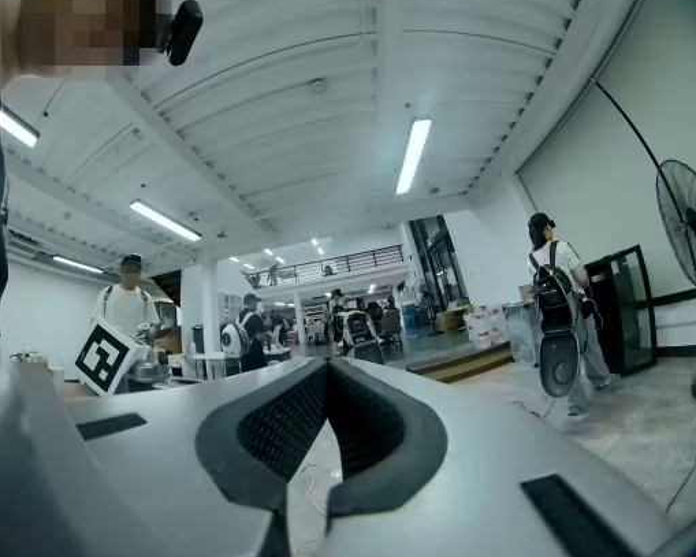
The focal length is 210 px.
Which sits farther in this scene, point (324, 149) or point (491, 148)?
point (491, 148)

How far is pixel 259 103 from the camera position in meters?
1.27

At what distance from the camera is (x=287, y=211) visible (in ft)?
10.07

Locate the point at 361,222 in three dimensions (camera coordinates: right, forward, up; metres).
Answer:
(0.264, 3.730, 1.039)

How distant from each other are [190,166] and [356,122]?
1.73 meters

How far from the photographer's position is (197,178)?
5.576ft

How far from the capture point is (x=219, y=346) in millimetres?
3583

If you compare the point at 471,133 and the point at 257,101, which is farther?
the point at 471,133

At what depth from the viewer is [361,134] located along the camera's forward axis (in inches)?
74.56

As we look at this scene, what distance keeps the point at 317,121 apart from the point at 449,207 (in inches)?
122.04

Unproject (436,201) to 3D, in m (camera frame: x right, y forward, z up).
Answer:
(1.749, 3.696, 1.450)

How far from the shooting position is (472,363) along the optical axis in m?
2.84

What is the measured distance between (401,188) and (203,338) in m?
4.63

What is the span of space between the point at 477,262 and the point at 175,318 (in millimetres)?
7241

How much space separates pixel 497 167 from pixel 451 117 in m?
1.43

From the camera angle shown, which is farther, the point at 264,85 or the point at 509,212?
the point at 509,212

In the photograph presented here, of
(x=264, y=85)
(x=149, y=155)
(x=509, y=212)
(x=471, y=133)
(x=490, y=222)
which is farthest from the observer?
(x=490, y=222)

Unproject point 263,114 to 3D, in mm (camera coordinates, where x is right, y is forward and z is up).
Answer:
(-728, 1388, 1446)

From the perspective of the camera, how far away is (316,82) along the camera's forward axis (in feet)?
3.96

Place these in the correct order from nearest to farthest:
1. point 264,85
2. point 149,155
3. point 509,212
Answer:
point 264,85
point 149,155
point 509,212

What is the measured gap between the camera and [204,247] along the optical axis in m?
3.68

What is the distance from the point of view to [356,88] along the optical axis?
1336mm

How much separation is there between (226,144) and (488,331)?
4475 millimetres
